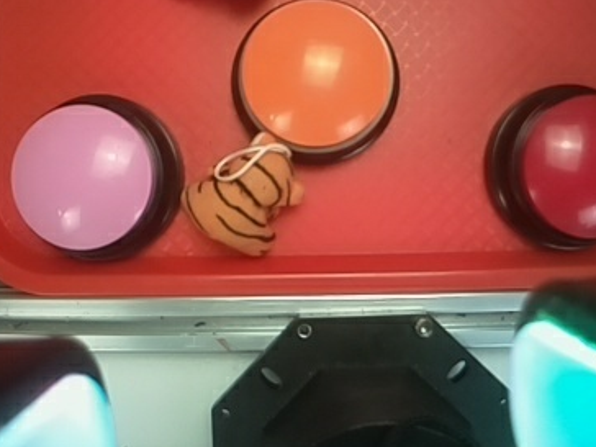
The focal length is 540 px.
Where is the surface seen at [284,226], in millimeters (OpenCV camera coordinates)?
(-8, 2, 298)

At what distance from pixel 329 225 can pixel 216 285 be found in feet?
0.224

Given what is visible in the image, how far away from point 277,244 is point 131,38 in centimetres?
14.0

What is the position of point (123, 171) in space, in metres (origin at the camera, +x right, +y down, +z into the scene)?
(-0.085, -0.025, 0.265)

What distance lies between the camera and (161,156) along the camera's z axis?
0.276m

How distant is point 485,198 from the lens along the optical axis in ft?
0.964

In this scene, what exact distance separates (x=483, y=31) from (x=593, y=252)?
0.136 m

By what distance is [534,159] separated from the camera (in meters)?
0.257

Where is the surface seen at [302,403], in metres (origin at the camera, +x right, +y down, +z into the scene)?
(0.002, 0.086, 0.263)

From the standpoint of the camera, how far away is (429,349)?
279 millimetres

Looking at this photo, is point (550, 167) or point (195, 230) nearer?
point (550, 167)

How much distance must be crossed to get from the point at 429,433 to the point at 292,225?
0.130 meters

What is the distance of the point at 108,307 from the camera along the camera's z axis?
0.981 feet

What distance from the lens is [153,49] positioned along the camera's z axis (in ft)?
0.960

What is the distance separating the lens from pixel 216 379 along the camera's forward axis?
300mm

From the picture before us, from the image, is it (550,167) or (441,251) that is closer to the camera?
(550,167)

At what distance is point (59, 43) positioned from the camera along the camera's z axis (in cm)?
29.3

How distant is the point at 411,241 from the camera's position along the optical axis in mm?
297

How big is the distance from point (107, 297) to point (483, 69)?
0.239 meters

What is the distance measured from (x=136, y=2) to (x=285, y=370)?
21.5 cm
